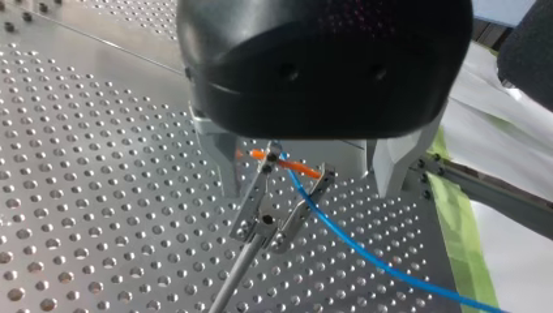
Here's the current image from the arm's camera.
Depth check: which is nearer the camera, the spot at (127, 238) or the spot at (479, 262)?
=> The spot at (127, 238).
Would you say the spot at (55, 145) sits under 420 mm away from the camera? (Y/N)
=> Y.
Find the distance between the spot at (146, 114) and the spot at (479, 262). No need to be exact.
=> 385 mm.
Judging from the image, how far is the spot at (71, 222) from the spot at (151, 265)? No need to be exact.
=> 68 mm.
